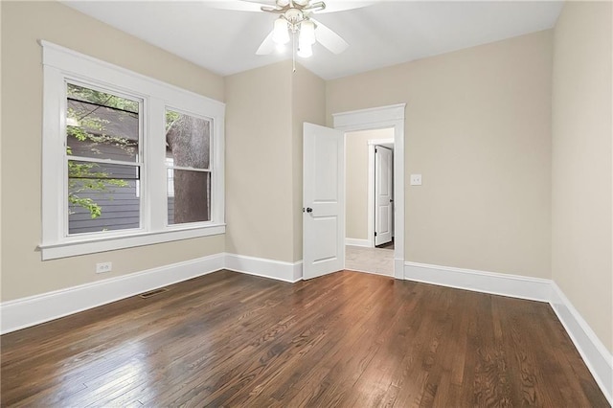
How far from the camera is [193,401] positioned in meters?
1.56

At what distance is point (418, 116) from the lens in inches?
145

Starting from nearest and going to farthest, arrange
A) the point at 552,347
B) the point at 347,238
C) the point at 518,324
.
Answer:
the point at 552,347, the point at 518,324, the point at 347,238

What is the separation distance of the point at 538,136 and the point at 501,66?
0.87 m

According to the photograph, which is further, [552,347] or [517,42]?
[517,42]

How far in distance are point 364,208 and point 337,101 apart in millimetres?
2650

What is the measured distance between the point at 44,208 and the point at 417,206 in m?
3.90

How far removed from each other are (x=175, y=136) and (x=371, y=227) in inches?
162

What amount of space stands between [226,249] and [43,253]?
2104 mm

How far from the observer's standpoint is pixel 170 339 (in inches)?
87.7

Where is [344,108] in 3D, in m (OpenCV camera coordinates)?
(0.55, -1.39, 4.21)

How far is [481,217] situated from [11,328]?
4563mm

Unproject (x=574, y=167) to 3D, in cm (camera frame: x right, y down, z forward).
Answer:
(208, -29, 225)

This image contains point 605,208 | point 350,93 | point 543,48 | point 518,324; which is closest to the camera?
point 605,208

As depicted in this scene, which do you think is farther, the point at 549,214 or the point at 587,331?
the point at 549,214

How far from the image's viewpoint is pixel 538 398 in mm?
1585

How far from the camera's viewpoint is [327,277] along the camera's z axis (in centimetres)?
393

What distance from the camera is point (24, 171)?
2.41 m

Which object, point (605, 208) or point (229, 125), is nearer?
point (605, 208)

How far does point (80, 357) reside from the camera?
196cm

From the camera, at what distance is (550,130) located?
2.96 metres

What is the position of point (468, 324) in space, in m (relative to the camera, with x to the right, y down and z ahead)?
(1.40, 1.04, 2.50)

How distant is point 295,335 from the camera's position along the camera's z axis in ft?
7.52
